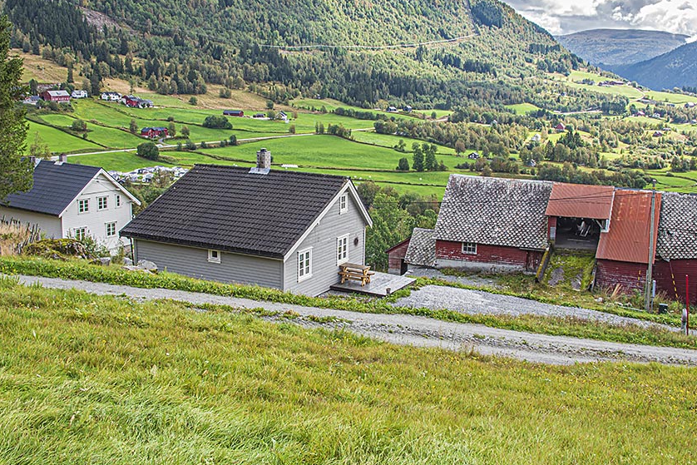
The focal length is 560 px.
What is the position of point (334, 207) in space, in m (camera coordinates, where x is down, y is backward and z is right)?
(-1.24, -27.44, -0.68)

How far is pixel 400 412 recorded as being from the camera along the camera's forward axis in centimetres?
683

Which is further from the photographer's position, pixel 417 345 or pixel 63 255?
pixel 63 255

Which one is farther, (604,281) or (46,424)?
(604,281)

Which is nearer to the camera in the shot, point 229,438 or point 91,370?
point 229,438

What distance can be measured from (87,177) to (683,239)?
4193 cm

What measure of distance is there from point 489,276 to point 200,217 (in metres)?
20.8

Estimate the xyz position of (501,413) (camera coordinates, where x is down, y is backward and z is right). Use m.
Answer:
(2.47, -7.74, 2.09)

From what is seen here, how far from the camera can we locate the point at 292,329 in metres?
13.1

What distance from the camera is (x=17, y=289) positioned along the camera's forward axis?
1280cm

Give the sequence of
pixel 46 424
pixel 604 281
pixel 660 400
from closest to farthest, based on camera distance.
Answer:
pixel 46 424
pixel 660 400
pixel 604 281

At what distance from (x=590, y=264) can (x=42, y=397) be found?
3644 cm

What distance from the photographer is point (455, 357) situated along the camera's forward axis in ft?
40.5

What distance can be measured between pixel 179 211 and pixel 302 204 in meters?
6.43

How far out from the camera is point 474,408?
781 cm

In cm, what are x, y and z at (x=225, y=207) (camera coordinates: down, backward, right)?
(-122, -2705, -597)

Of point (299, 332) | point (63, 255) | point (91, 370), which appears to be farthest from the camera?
point (63, 255)

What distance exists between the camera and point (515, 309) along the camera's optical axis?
2389cm

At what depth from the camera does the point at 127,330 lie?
9.99 m

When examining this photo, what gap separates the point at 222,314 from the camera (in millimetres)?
14410

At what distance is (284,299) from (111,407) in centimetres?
1324

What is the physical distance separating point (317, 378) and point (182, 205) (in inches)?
848

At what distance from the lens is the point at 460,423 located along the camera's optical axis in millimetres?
6607
